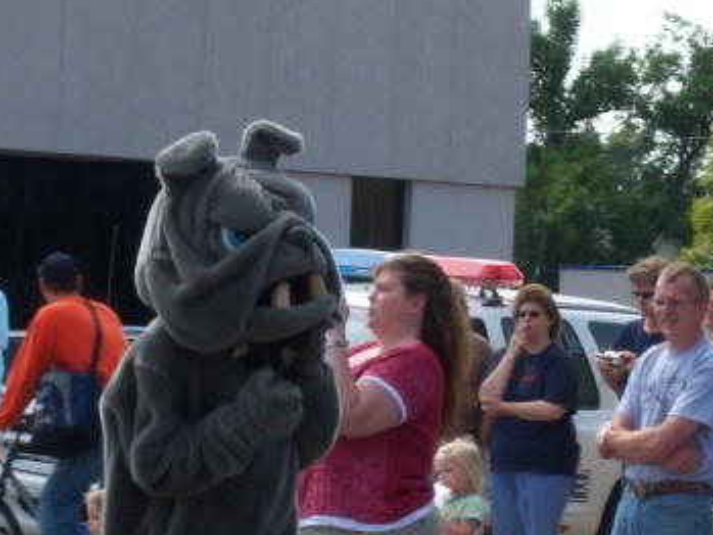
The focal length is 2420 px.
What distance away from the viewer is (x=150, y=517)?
6.11m

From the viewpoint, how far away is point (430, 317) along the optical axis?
7.45 meters

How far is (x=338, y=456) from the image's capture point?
23.8 feet

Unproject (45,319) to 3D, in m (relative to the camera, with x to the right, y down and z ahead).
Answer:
(-1.55, 0.26, 12.17)

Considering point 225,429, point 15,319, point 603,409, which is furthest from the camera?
point 15,319

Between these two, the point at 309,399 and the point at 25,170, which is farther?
the point at 25,170

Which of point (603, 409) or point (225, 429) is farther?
point (603, 409)

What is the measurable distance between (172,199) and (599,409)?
8.39 meters

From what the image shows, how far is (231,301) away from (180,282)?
5.5 inches

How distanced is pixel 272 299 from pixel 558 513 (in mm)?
6595

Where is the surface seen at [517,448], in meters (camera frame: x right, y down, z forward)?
(0.83, 0.93, 12.41)

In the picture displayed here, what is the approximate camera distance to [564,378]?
12.4 m

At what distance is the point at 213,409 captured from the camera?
603 centimetres

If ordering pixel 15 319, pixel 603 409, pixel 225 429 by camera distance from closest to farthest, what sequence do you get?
pixel 225 429
pixel 603 409
pixel 15 319

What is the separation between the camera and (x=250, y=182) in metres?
6.11

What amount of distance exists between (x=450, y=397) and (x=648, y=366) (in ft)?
5.65

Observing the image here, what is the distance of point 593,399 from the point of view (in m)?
14.3

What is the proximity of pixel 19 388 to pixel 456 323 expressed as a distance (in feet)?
16.5

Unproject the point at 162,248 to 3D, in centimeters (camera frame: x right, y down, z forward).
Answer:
(-49, -5, 608)

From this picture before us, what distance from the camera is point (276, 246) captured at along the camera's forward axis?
238 inches

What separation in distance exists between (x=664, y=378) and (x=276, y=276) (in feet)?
10.4

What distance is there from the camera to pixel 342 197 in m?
31.8

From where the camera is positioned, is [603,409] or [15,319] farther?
[15,319]
